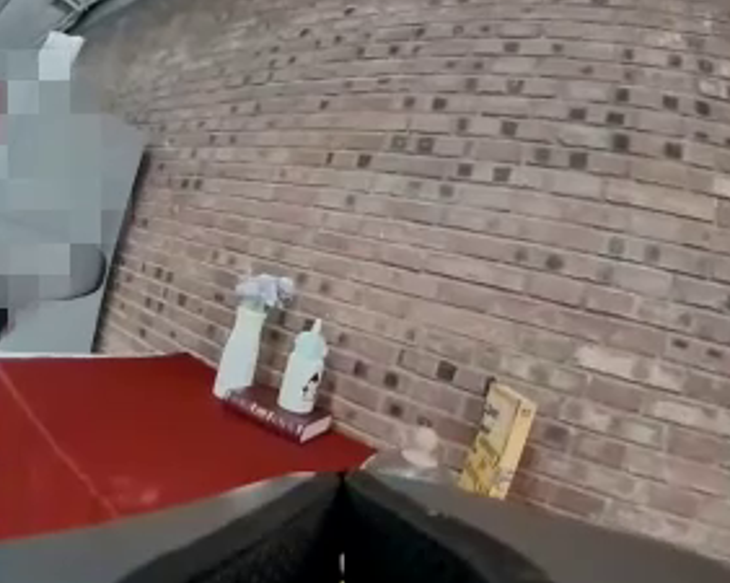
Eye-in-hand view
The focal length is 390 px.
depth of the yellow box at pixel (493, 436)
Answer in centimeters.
70.4 centimeters.
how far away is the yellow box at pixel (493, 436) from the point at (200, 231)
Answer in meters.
1.068 meters.
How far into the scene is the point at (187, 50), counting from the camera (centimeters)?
144.4 centimeters.
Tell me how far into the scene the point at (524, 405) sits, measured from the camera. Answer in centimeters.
64.0 centimeters.
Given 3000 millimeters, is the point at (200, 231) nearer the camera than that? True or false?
True.
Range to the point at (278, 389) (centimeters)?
97.6 centimeters.
